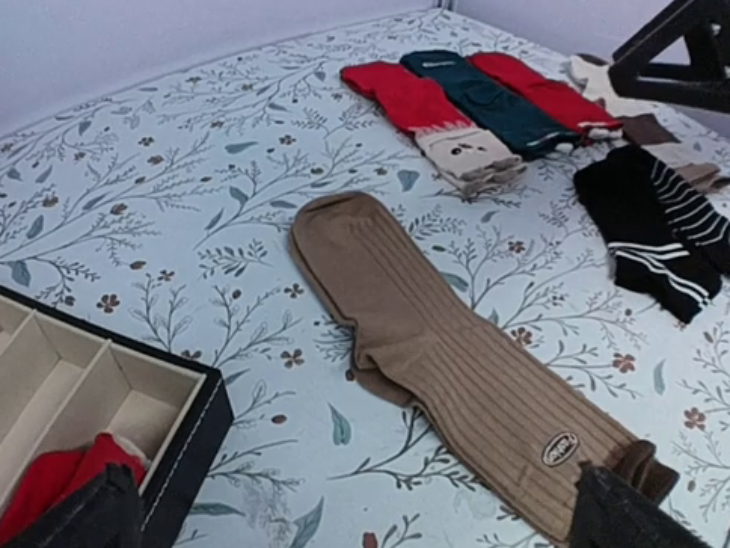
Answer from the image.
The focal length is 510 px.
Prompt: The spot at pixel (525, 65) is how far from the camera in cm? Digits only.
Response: 63.1

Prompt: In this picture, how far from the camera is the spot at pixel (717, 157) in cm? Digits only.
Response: 52.1

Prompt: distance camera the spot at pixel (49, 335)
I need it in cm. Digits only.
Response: 25.9

